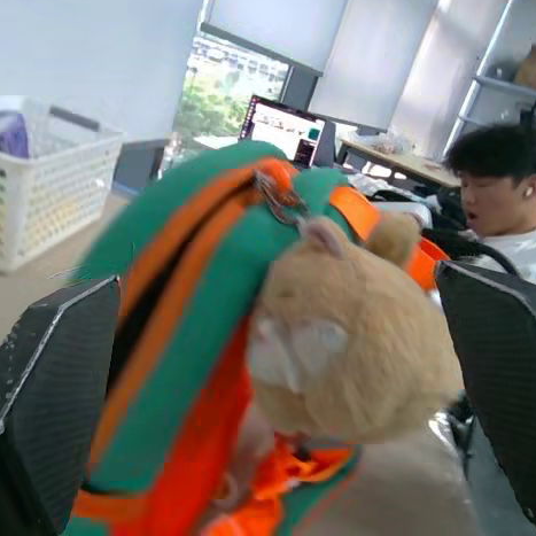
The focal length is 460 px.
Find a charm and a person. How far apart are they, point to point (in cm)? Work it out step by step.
Charm: pixel (352, 331), depth ≈ 15.6 cm
Person: pixel (513, 202), depth ≈ 89.9 cm
Gap across the image ≈ 53.3 cm
Depth gap = 89.9 - 15.6 = 74.3 cm
Total distance = sqrt(gap across the image^2 + depth gap^2) = sqrt(53.3^2 + 74.3^2) = 91.4 cm
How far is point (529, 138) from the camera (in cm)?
87.4
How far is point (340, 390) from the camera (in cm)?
15.9
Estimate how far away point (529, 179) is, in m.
0.88
